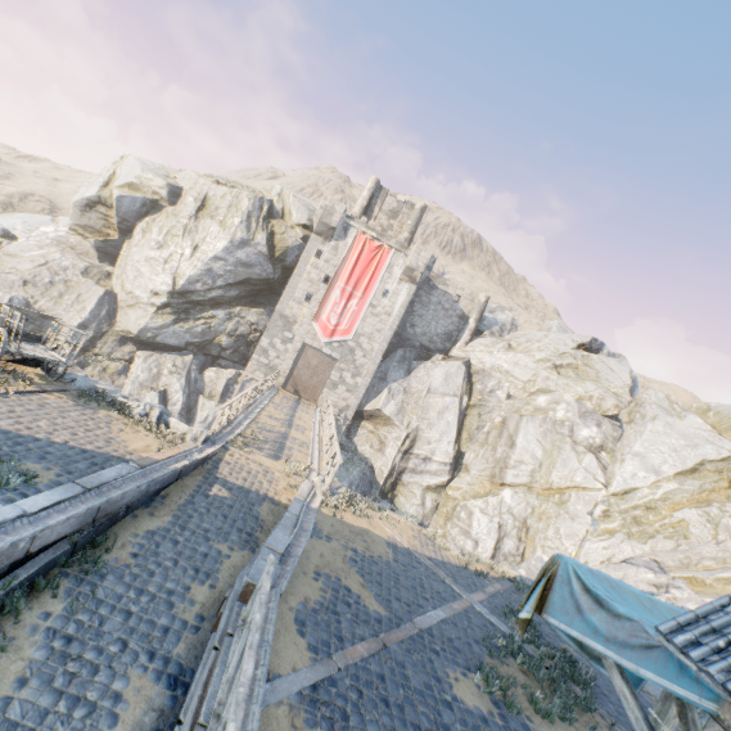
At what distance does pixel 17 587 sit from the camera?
254 inches

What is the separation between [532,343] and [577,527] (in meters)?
15.8

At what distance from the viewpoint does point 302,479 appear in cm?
1413

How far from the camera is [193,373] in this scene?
3071 cm

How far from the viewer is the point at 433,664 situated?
26.2 feet

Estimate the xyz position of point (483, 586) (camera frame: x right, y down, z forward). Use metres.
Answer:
(3.70, 6.93, 13.08)

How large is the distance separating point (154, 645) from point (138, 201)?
3428 centimetres

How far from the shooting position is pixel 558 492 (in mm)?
24714

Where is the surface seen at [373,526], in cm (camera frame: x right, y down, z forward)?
(24, 522, 1346)

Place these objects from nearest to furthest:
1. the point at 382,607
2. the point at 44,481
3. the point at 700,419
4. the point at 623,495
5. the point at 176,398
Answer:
the point at 44,481 → the point at 382,607 → the point at 623,495 → the point at 700,419 → the point at 176,398

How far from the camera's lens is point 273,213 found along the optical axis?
34283 millimetres

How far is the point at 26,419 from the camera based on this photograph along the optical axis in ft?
30.5

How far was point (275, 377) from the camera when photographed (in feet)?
99.5

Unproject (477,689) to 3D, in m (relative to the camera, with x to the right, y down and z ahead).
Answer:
(2.11, 6.14, 7.92)

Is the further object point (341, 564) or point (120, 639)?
point (341, 564)

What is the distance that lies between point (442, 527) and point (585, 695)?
61.7 feet

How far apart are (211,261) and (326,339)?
408 inches

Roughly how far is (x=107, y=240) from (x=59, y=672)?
34.7 metres

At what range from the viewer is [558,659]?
34.1ft

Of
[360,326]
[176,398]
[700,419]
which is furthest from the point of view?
[360,326]

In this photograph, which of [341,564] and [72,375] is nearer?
[341,564]

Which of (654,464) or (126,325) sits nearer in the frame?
(654,464)

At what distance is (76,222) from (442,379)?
33.0 m
